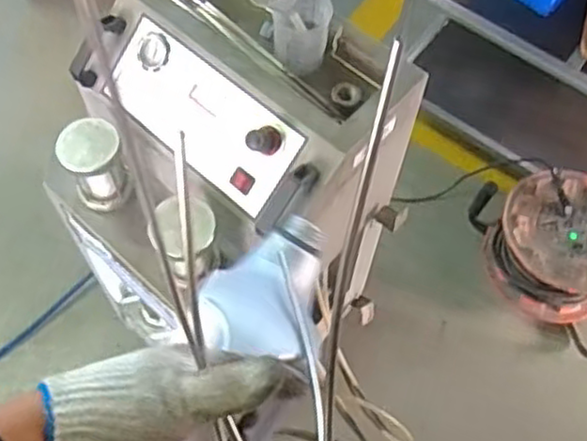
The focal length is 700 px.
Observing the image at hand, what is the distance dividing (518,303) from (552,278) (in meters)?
0.152

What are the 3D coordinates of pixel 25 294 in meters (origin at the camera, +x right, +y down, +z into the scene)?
(-0.671, 0.184, 1.775)

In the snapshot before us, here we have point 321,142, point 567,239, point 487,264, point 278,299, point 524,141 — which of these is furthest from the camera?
point 524,141

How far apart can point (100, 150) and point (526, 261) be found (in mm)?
1022

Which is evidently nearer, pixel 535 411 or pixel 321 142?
pixel 321 142

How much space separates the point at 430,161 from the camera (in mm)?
1779

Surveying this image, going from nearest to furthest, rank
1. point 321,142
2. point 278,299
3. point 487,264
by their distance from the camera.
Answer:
point 278,299, point 321,142, point 487,264

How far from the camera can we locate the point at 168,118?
94.2 cm

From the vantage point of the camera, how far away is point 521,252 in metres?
1.566

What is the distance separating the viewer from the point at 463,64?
199.6 cm

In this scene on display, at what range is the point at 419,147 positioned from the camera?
5.826 feet

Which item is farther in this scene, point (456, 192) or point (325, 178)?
point (456, 192)

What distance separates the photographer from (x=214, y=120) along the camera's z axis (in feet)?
2.964

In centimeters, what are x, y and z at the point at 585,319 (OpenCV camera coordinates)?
(68.4, 22.9, 164.9)

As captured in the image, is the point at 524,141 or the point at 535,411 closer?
the point at 535,411

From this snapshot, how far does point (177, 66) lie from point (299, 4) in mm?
187

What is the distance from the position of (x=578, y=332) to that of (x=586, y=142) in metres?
0.546

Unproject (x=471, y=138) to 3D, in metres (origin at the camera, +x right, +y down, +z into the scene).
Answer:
(0.457, -0.209, 1.762)

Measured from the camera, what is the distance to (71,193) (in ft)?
3.406

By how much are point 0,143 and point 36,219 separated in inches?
9.85

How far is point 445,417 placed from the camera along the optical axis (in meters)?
1.652

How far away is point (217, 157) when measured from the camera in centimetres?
90.5

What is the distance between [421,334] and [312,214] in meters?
0.909
